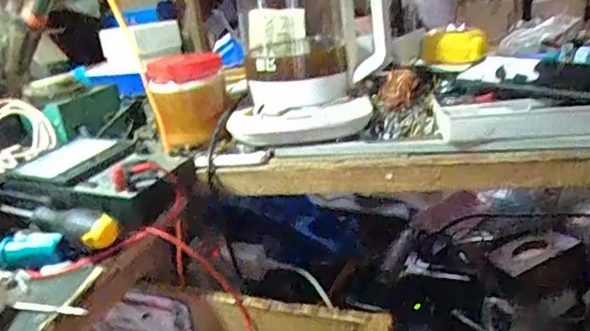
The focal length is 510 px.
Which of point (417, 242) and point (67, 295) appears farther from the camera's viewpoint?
point (417, 242)

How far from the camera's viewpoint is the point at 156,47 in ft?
2.645

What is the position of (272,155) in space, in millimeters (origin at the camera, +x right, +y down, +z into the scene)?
(-25, -11, 569)

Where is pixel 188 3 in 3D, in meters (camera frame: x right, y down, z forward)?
(-0.221, -0.338, 1.065)

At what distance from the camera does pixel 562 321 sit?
734 millimetres

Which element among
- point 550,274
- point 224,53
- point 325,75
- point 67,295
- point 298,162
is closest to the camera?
point 67,295

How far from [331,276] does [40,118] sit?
50.8 centimetres

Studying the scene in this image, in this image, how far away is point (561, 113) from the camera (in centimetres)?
49.0

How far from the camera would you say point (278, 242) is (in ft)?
2.905

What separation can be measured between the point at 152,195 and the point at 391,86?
29.2 centimetres

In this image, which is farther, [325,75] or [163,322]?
[325,75]

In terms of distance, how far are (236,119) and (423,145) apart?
224 millimetres

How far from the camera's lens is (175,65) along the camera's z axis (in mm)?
586

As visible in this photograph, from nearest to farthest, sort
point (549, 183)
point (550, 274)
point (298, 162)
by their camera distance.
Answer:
point (549, 183) → point (298, 162) → point (550, 274)

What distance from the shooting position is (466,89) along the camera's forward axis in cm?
60.0

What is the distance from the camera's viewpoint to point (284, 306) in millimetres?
486

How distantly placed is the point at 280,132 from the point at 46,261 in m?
0.263

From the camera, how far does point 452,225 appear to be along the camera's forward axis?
869 millimetres

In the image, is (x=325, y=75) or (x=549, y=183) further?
(x=325, y=75)

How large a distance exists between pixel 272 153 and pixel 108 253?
0.675ft

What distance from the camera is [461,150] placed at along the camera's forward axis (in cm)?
51.2

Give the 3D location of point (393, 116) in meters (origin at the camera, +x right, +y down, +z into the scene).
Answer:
(0.110, -0.055, 0.579)

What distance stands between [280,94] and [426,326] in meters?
0.427
